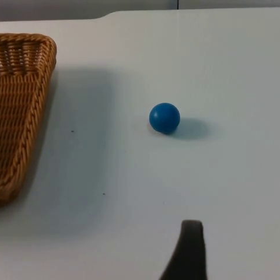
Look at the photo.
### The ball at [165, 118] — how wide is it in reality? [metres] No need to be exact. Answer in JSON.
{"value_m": 0.04}

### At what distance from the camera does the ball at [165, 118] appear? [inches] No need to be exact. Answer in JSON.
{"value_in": 19}

